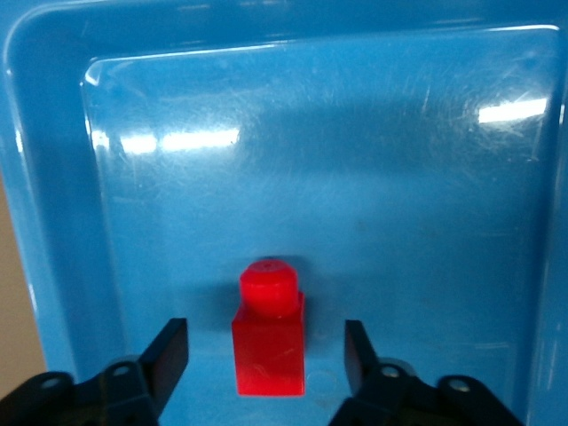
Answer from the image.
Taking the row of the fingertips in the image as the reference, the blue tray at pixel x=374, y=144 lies above it.
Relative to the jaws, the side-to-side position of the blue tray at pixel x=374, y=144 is 5.0 cm to the right.
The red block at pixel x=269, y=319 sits 2.5 cm from the gripper's fingertips.
